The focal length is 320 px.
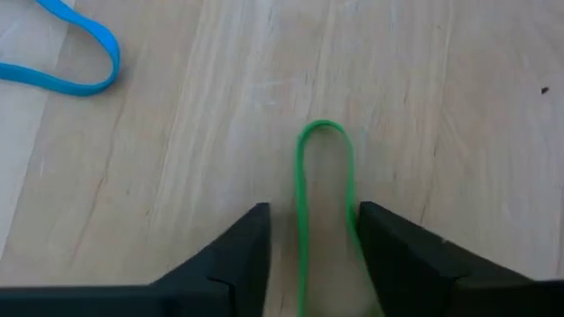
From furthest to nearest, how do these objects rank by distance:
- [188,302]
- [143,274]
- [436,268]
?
[143,274]
[436,268]
[188,302]

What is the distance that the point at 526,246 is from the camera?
0.333 ft

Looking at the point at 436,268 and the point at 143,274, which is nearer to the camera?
the point at 436,268

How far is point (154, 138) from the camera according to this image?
10.2cm

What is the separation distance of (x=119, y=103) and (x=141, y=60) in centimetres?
1.6

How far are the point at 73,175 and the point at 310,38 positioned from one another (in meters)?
0.087

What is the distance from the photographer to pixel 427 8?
105 millimetres

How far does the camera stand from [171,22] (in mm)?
104

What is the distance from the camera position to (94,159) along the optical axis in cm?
10.1

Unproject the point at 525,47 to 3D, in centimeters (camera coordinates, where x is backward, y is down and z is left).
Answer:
(-10.5, -3.7, -8.1)

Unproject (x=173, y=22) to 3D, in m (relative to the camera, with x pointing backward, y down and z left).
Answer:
(-0.104, -0.044, 0.035)

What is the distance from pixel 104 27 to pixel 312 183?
8.3cm

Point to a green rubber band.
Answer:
(322, 222)

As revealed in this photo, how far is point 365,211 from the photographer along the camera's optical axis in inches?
3.83

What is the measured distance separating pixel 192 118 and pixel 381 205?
66mm

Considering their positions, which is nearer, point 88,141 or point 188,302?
point 188,302

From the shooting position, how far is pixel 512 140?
0.103 m

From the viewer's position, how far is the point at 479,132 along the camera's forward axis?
103 mm
